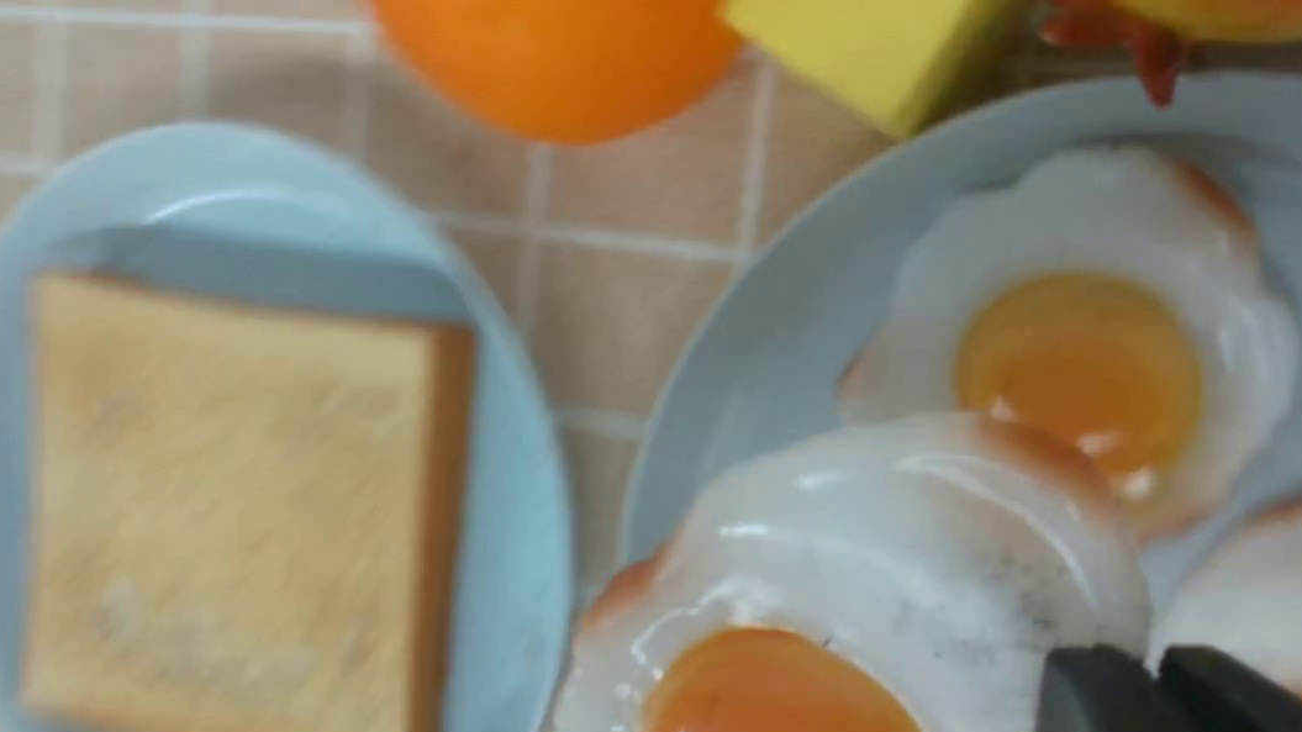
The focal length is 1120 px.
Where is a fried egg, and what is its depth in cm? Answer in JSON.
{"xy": [1089, 322], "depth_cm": 19.3}
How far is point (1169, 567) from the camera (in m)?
0.197
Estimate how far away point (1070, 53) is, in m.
0.195
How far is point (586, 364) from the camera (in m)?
0.242
